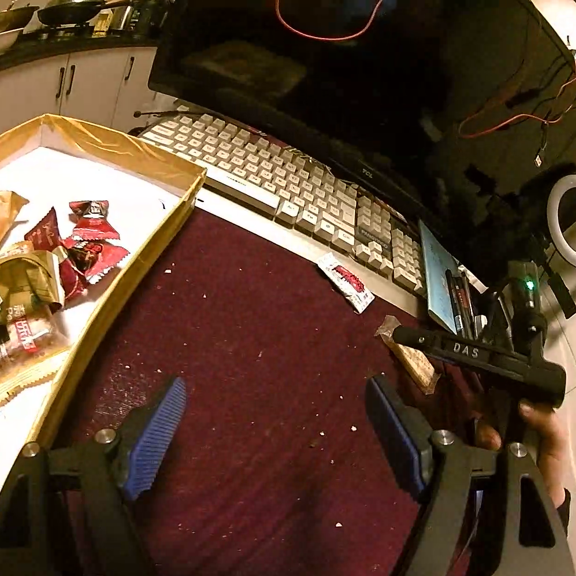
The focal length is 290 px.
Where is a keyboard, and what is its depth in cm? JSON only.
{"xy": [249, 166], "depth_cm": 30.1}
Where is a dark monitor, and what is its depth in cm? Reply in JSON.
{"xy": [378, 105], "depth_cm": 28.3}
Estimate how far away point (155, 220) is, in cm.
22.5
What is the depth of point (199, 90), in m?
0.30
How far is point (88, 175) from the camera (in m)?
0.22
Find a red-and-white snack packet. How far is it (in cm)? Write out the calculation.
Position in the image: (347, 281)
Endpoints: (324, 255), (367, 306)
Size in pixels = sqrt((367 - 324)^2 + (306 - 255)^2) = 67 px
Physical size: about 7.1 cm
Depth = focal length * physical size / size in pixels = 290 * 7.1 / 67 = 30.7 cm
